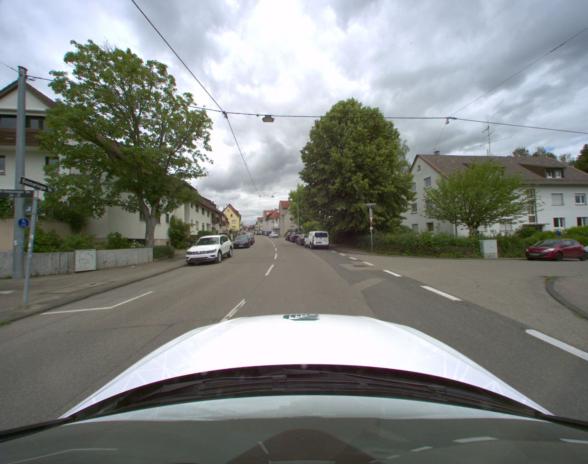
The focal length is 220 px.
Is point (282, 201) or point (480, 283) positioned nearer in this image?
point (480, 283)

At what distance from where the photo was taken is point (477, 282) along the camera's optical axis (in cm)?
698

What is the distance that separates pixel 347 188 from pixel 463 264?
37.0ft

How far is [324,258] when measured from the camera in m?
14.2

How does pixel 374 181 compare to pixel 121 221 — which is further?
pixel 374 181

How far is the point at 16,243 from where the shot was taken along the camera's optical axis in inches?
382

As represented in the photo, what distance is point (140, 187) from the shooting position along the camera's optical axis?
13692mm

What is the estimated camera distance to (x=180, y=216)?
27.3m

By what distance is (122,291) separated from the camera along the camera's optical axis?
705 cm

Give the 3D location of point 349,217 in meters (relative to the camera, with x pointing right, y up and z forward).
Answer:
(4.89, 1.22, 20.82)

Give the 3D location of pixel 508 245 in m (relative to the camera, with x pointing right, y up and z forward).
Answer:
(16.27, -1.11, 16.98)

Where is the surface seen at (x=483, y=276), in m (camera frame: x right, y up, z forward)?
(6.76, -1.64, 8.04)

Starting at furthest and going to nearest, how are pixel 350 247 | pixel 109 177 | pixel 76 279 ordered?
pixel 350 247 → pixel 109 177 → pixel 76 279

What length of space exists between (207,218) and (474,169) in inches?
1562

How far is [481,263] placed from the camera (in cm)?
1213

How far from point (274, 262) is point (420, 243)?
11.8 metres

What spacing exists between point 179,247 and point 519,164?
43.4 m

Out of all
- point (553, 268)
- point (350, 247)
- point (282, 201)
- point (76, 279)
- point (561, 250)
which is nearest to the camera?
point (76, 279)

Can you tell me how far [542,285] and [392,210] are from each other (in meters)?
14.8

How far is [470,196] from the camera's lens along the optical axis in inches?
655

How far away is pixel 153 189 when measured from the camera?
45.2 ft

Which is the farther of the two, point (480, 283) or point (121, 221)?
point (121, 221)

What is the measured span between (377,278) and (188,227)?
25526mm
